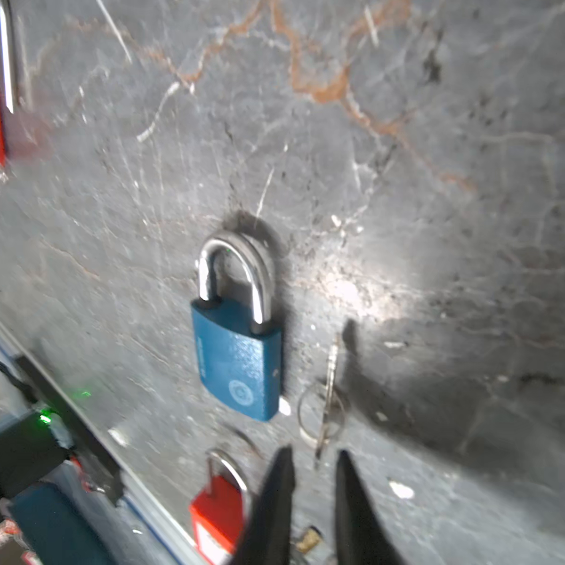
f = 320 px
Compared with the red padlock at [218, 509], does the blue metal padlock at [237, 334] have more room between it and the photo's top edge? no
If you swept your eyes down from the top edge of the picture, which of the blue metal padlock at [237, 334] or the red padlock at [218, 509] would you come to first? the blue metal padlock
